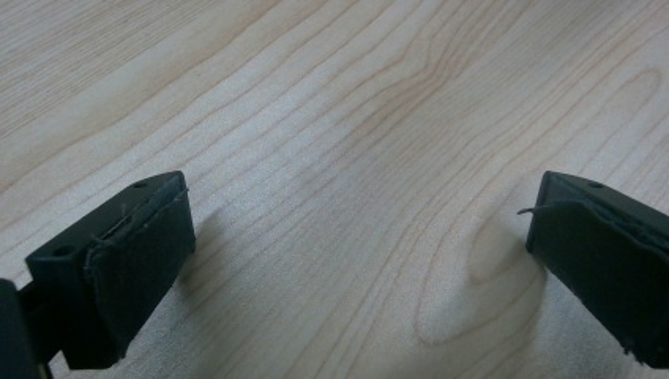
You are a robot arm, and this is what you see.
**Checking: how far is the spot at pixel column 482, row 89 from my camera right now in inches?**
4.7 in.

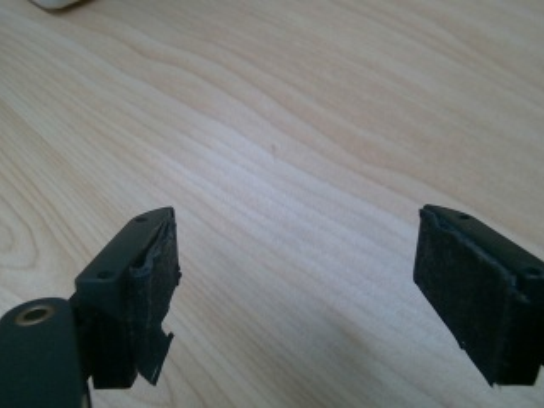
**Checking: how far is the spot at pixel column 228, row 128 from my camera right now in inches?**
6.9 in.

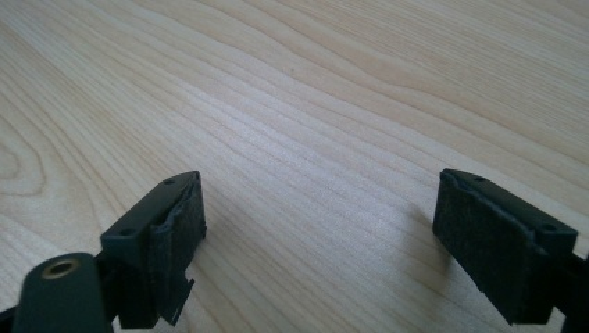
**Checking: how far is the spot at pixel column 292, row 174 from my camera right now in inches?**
4.4 in.

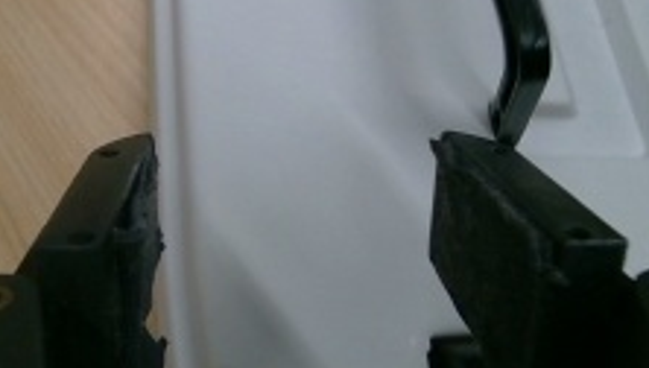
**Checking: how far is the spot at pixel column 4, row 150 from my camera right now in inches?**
6.1 in.

